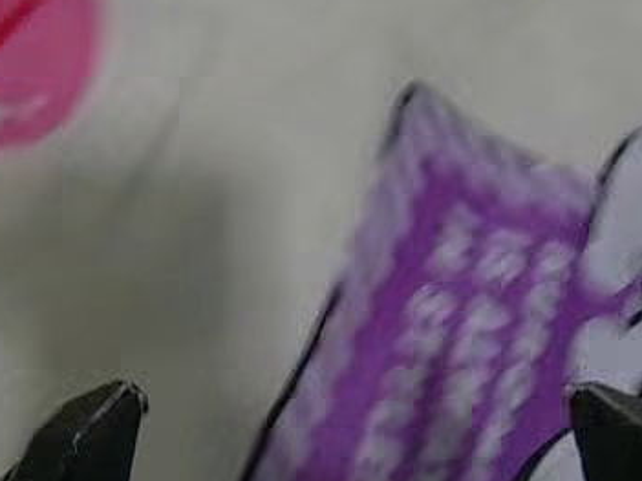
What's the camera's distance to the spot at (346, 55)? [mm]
185
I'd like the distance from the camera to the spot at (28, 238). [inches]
6.1
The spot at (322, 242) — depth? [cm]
17.6
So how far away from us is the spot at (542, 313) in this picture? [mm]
191
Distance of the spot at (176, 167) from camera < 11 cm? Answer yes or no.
No
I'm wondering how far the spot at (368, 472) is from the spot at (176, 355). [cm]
5.3
